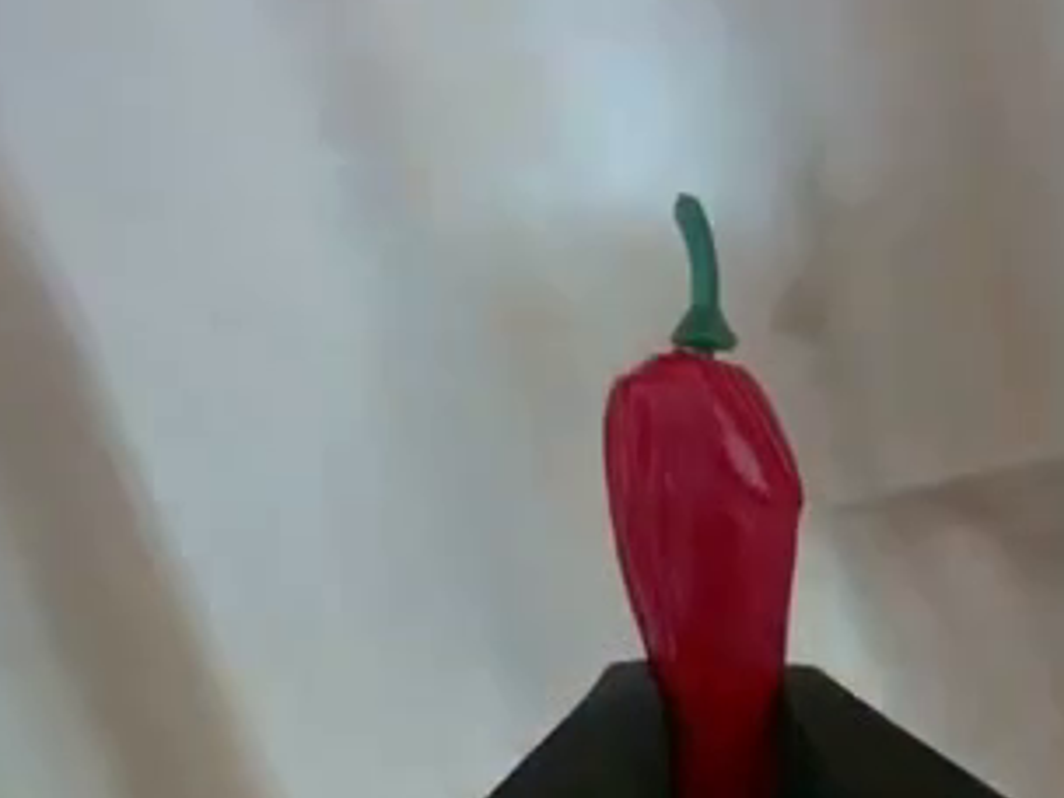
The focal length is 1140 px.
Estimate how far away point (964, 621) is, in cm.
14.2
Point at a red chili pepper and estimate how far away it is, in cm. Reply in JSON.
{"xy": [708, 491], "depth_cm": 9.4}
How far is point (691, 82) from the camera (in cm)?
12.8
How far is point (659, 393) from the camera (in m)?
0.095
